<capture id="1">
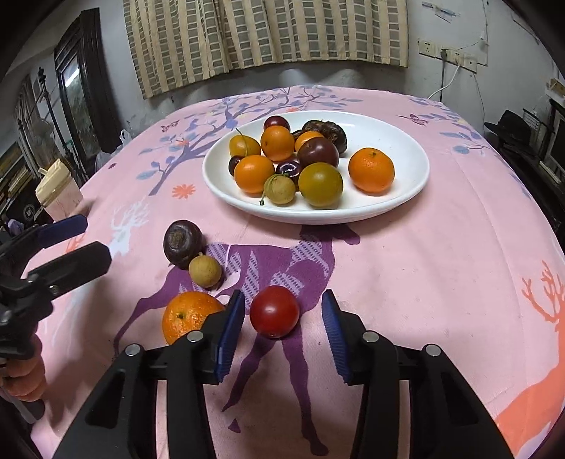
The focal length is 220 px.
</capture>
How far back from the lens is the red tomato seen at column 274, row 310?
11.4 centimetres, roughly.
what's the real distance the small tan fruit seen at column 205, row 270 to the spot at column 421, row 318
roughly 15.0 centimetres
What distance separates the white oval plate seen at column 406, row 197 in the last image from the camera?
14.4 centimetres, roughly.
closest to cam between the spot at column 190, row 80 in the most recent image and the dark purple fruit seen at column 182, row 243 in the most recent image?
Should be the dark purple fruit seen at column 182, row 243 in the most recent image.
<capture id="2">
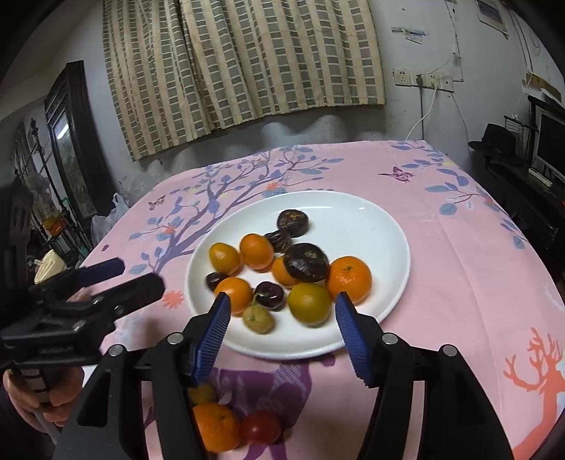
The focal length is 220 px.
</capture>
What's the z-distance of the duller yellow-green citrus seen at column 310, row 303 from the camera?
Looks like 17.3 centimetres.
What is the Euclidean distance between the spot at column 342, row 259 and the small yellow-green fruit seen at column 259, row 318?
The distance is about 9.3 centimetres.
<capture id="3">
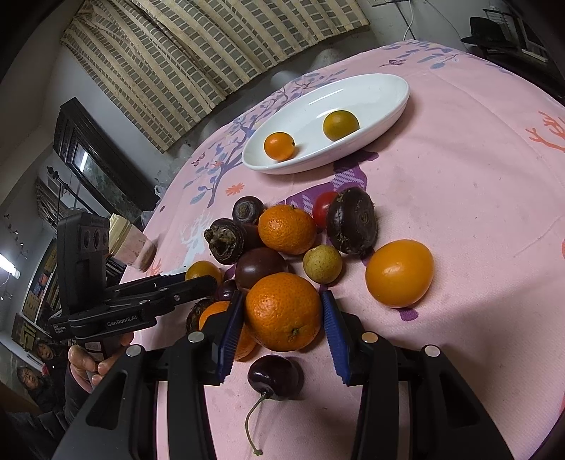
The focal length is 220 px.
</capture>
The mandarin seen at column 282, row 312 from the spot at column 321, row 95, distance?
Approximately 37.7 centimetres.
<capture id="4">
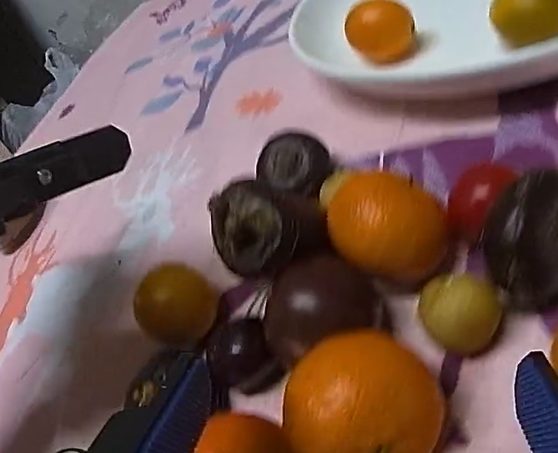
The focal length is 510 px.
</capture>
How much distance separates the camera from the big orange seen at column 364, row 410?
12.1 centimetres, roughly.
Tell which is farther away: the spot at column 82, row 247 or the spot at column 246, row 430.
The farther one is the spot at column 82, row 247.
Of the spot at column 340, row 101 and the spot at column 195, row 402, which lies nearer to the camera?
Going with the spot at column 195, row 402.
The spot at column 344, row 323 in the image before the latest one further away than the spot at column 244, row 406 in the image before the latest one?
nope
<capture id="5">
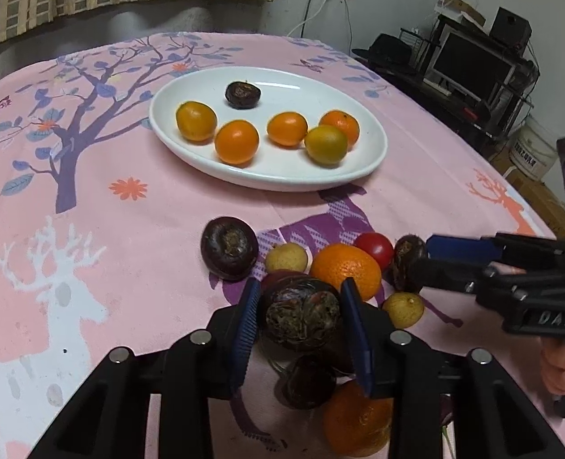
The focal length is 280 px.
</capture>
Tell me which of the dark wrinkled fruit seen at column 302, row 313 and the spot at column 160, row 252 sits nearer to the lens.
The dark wrinkled fruit seen at column 302, row 313, it seems.
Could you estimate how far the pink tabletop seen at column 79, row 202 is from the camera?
Approximately 18.0 centimetres.
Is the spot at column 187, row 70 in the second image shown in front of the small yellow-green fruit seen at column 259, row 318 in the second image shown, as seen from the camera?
nope
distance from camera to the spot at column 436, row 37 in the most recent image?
Its depth is about 107.5 centimetres.
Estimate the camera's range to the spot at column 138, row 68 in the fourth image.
Somewhere near 53.7 centimetres.
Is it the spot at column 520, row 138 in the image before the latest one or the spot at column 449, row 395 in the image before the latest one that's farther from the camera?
My answer is the spot at column 520, row 138 in the image before the latest one.
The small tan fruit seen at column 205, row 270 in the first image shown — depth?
Approximately 14.4 centimetres.
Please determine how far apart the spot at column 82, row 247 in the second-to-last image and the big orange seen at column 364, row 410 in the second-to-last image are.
Estimated: 27.3 centimetres.
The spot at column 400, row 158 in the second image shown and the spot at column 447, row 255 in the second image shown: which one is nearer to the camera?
It's the spot at column 447, row 255 in the second image shown.
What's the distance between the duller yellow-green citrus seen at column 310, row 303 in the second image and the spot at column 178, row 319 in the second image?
Best guess: 16.3 centimetres.
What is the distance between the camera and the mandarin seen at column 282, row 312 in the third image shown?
Depth: 10.2 centimetres.
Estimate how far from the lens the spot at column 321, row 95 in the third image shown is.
Around 32.6 centimetres.
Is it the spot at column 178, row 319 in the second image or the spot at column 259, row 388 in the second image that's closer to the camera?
The spot at column 259, row 388 in the second image, I think.
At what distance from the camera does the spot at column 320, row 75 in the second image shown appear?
About 74.5 centimetres.
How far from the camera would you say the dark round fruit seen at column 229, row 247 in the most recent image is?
Its depth is about 16.2 centimetres.
